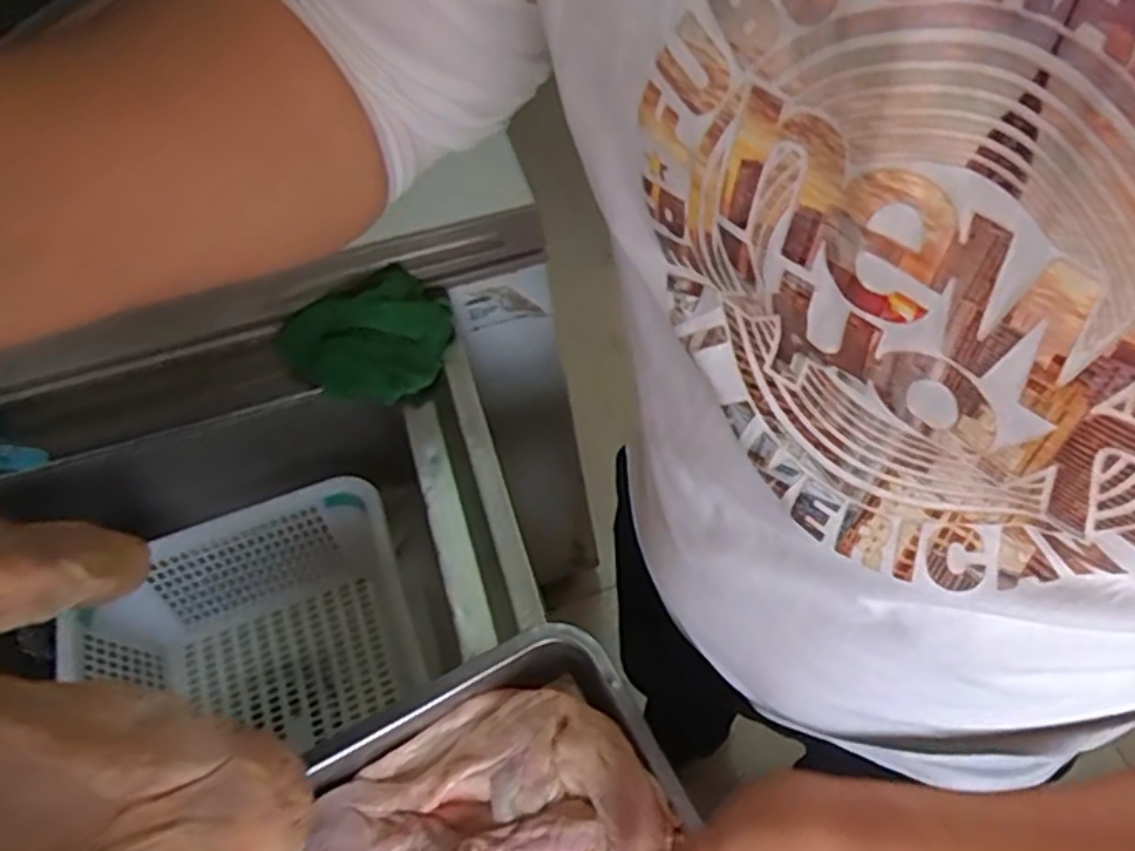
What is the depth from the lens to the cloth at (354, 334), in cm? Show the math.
Edge pixels: (276, 334), (454, 334)
Physical span across the line of sight: about 16.2 cm
Apparent span = 454 - 276 = 178 px
Focal length: about 780 px
Depth = focal length * physical span / apparent span = 780 * 16.2 / 178 = 71.0 cm
